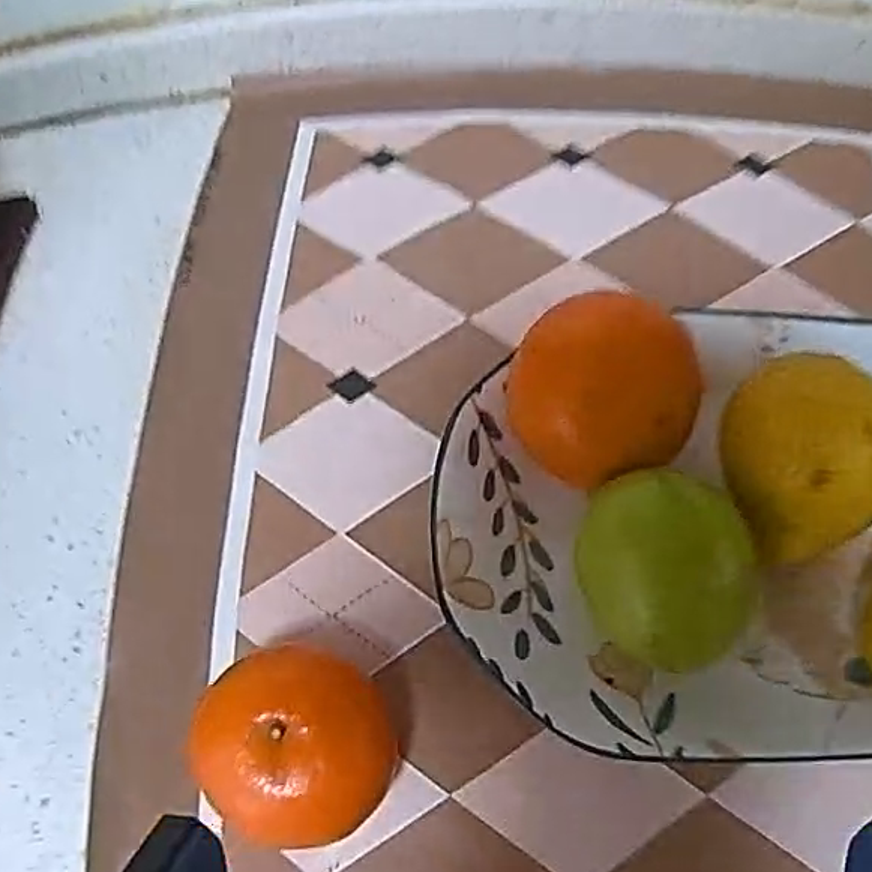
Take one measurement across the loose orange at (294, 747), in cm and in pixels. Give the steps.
True size ≈ 6.1 cm
Opposite edges: (220, 673), (367, 820)
Apparent size = sqrt((367 - 220)^2 + (820 - 673)^2) = 208 px
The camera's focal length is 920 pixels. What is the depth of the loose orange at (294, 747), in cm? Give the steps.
Distance = focal length * true size / apparent size = 920 * 6.1 / 208 = 27.0 cm
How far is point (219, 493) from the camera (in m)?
0.325
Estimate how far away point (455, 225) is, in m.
0.365
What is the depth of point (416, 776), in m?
0.293
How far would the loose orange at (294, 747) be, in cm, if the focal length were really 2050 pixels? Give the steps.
Distance = focal length * true size / apparent size = 2050 * 6.1 / 208 = 60.1 cm
